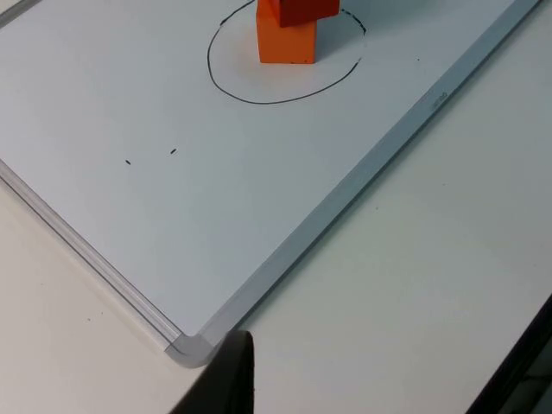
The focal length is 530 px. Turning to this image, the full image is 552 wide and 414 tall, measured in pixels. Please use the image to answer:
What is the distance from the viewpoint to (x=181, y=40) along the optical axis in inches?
19.62

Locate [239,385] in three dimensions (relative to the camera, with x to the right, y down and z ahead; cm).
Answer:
(-0.6, 3.0, 8.8)

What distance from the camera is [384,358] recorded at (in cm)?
36.2

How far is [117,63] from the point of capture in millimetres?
492

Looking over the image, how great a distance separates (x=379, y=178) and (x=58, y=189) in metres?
0.26

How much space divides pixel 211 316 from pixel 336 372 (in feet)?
0.31

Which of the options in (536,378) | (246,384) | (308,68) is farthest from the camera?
(308,68)

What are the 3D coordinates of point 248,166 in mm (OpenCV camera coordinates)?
(-23, -33, 432)

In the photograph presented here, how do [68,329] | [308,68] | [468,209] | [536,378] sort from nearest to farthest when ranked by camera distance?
1. [536,378]
2. [68,329]
3. [468,209]
4. [308,68]

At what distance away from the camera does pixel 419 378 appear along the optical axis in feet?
1.16

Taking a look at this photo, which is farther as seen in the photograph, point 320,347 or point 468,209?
point 468,209

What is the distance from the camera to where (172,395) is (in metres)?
0.36

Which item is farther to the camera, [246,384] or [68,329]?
[68,329]

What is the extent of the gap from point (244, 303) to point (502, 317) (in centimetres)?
18.1

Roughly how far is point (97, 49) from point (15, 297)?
0.24 m

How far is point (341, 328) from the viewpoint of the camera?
373mm

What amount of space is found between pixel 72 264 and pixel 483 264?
0.31 m

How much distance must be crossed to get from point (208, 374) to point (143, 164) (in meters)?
0.36

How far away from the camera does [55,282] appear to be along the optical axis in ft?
1.32

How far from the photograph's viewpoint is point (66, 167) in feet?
1.46

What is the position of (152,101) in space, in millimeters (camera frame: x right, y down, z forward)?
(-108, -92, 468)

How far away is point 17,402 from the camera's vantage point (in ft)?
1.19
